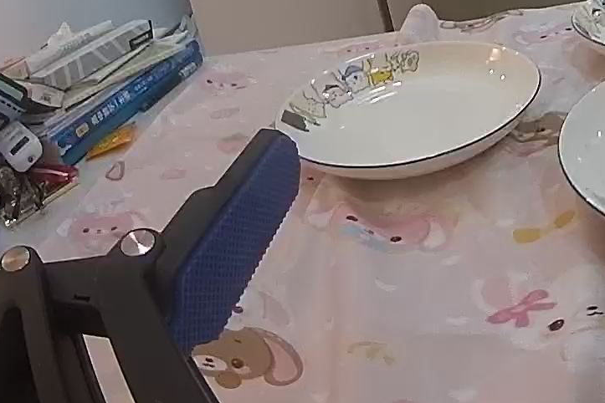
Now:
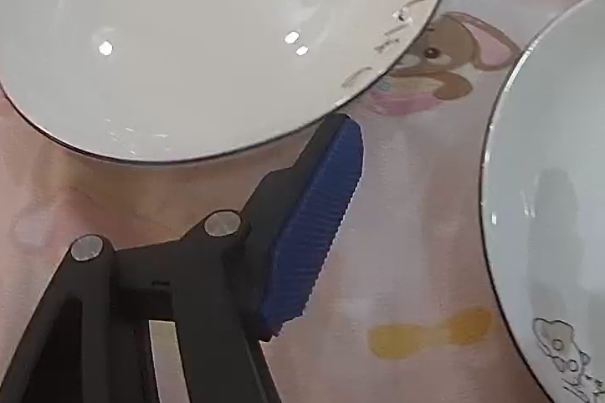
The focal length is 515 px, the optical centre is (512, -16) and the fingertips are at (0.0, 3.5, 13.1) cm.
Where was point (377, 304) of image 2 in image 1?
[518, 221]
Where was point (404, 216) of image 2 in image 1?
[531, 189]
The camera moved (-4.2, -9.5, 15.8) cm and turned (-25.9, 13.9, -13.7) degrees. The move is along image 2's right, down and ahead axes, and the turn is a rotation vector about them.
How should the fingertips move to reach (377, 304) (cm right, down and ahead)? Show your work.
Same point in image 1: (518, 221)
Lens distortion: large, but it has little effect on this depth
Without the rotation = (518, 221) rotated by (25.9, -13.9, 13.7) degrees = (369, -42)
Disparity in y = -42 − 304 = -346 px
Pixels from centre = -42 − (-16) = -26 px
Depth = (focal length × move down − pixels from centre × move ahead) / disparity = (515 × (-9.5) − (-26) × 15.8) / (-346) = (-4892.5 − (-410.8)) / (-346) = -4481.7 / (-346) = 13.0 cm
Right of the camera ≈ -4.0 cm
Down from the camera ≈ 9.7 cm
From the fingertips = (right, down, depth) − fingertips = (-4.0, 9.7, 13.0) − (0.0, 3.5, 13.1) = (-4.0, 6.2, -0.1) cm
If I closed now, would that point be between the fingertips? no
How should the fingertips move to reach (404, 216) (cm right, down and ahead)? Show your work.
Same point in image 1: (531, 189)
Lens distortion: large, but it has little effect on this depth
Without the rotation = (531, 189) rotated by (25.9, -13.9, 13.7) degrees = (386, -67)
Disparity in y = -67 − 216 = -283 px
Pixels from centre = -67 − (-16) = -51 px
Depth = (focal length × move down − pixels from centre × move ahead) / disparity = (515 × (-9.5) − (-51) × 15.8) / (-283) = (-4892.5 − (-805.8)) / (-283) = -4086.7 / (-283) = 14.4 cm
Right of the camera ≈ -3.3 cm
Down from the camera ≈ 7.1 cm
From the fingertips = (right, down, depth) − fingertips = (-3.3, 7.1, 14.4) − (0.0, 3.5, 13.1) = (-3.3, 3.6, 1.3) cm
If I closed now, would that point be between the fingertips? no
